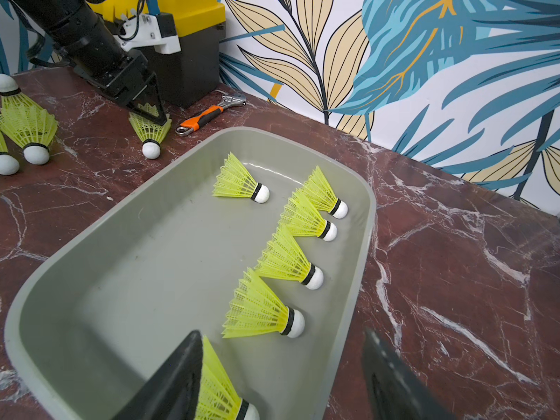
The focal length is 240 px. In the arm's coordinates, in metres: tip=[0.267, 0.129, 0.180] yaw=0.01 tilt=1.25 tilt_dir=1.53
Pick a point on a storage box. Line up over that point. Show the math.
Storage box: at (96, 232)
Going straight down, the gripper lands at: (253, 404)
Error right in the image: about -0.171 m
Error up in the image: about 0.116 m
Image right, in the arm's axes = (cos(yaw), sin(yaw)) = (cos(0.01), sin(0.01)) = (1.000, 0.010)
Image up, in the arm's axes = (-sin(yaw), cos(yaw)) = (-0.010, 1.000)
Move = error right * image right + error up * image up = -0.171 * (1.000, 0.010) + 0.116 * (-0.010, 1.000) = (-0.172, 0.114) m
Target = tip + move = (0.267, 0.129) + (-0.172, 0.114) = (0.095, 0.243) m
Length of the move = sqrt((-0.172)^2 + 0.114^2) = 0.206 m
Lined up before the move (within 0.02 m)? 0.206 >= 0.02, so no
